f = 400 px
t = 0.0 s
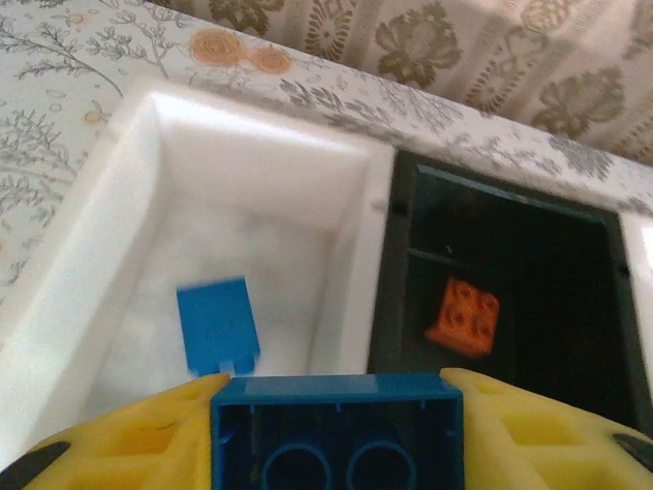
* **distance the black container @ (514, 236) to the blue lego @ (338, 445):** 17.9 centimeters
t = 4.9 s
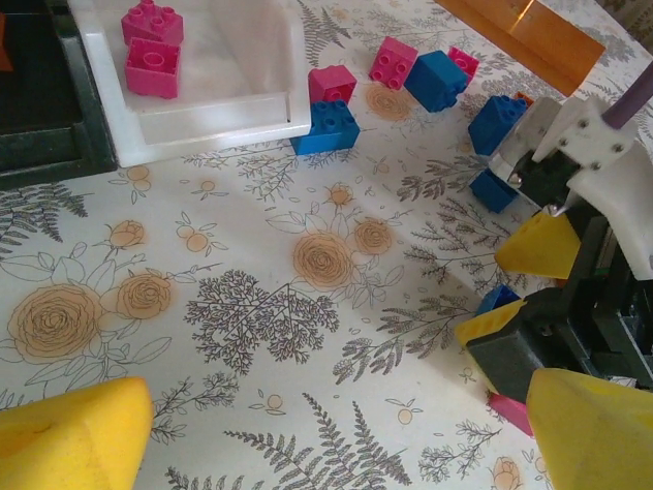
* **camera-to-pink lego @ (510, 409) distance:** 23.2 centimeters
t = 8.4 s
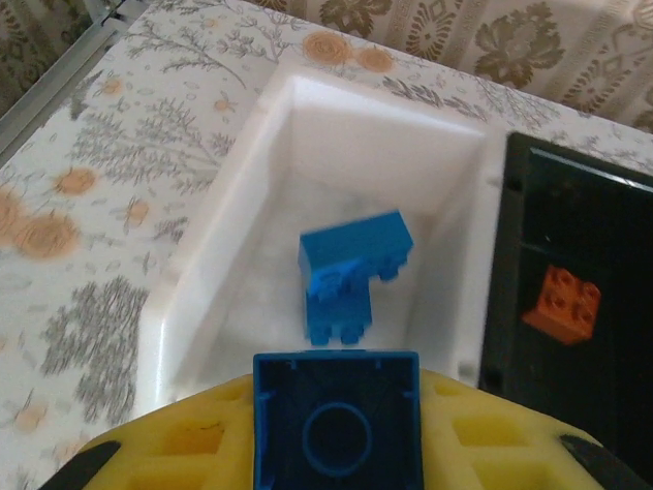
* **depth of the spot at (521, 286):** 24.4 centimeters
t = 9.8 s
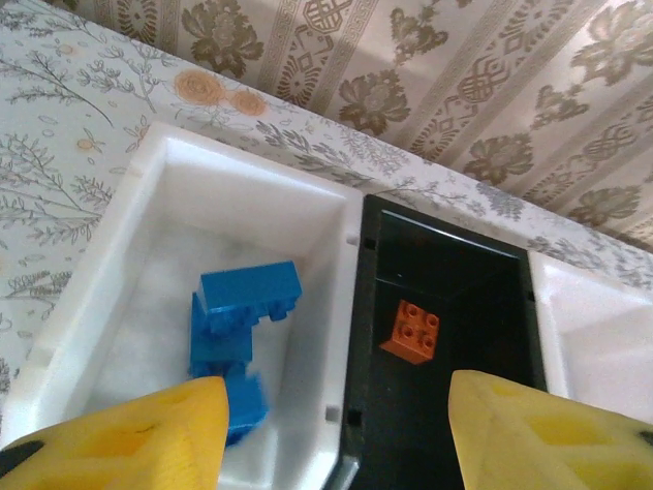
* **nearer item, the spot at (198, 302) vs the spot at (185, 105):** The spot at (198, 302)
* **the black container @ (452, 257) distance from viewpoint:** 26.5 centimeters
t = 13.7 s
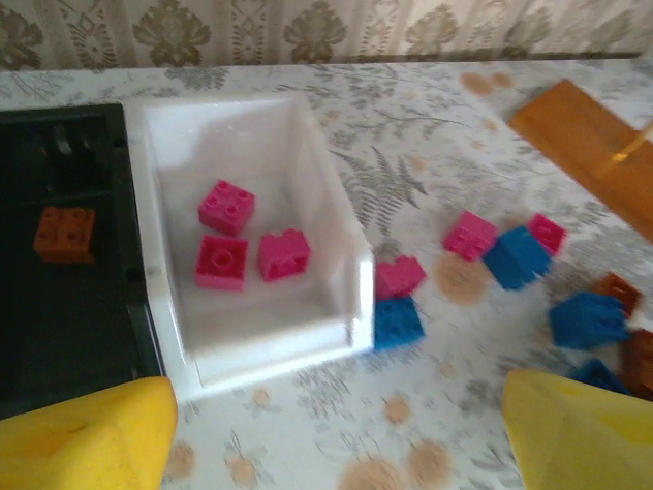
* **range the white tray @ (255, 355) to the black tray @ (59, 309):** 13.6 centimeters
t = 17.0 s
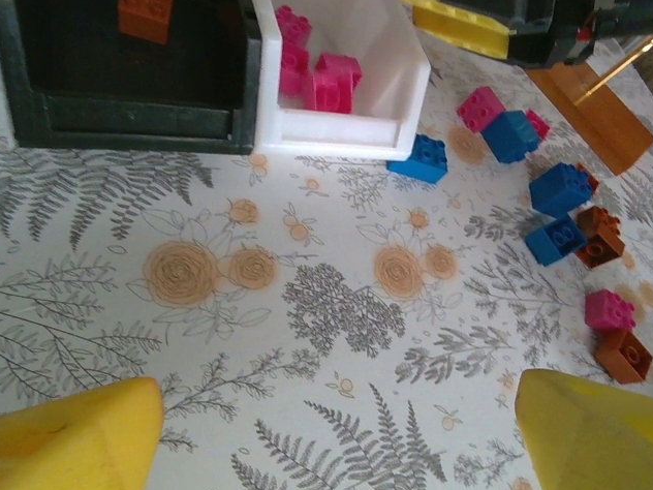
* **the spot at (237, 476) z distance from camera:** 19.7 centimeters
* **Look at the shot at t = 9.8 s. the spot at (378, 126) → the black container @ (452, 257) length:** 17.8 centimeters
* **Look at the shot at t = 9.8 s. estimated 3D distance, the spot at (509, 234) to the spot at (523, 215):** 3.7 centimeters
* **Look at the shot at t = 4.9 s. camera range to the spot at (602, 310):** 15.0 centimeters
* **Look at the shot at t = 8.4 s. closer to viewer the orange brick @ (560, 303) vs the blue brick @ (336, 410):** The blue brick
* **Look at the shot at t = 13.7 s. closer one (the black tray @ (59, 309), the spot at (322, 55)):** The black tray @ (59, 309)
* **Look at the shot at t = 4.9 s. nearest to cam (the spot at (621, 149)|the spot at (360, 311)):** The spot at (621, 149)
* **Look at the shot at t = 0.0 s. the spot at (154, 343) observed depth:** 20.5 centimeters
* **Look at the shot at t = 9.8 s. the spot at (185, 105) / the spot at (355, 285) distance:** 21.5 centimeters
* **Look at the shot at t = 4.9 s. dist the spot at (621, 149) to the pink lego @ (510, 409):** 15.6 centimeters
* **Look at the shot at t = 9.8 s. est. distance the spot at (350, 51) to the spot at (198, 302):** 23.9 centimeters
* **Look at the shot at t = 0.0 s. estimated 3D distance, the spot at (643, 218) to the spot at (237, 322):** 20.9 centimeters
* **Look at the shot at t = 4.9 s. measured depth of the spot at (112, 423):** 8.0 centimeters
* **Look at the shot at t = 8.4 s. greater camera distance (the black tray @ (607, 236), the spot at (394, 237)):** The black tray @ (607, 236)
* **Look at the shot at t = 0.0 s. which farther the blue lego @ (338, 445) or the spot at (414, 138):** The spot at (414, 138)
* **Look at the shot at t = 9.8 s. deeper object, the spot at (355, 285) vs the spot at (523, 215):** The spot at (523, 215)
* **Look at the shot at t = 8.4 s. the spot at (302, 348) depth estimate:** 21.9 centimeters
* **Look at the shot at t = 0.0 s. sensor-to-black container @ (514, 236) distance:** 21.7 centimeters
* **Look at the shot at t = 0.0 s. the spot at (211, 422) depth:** 7.5 centimeters
